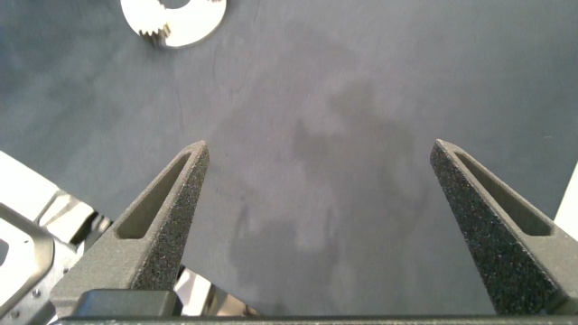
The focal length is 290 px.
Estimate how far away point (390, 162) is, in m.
0.379
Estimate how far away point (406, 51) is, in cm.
40.5
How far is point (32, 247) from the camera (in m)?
0.374
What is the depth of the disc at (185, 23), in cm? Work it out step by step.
Real size ≈ 11.7 cm
Edge pixels: (128, 23), (219, 23)
Apparent size = 219 - 128 = 91 px
Distance = focal length * real size / apparent size = 290 * 11.7 / 91 = 37.3 cm
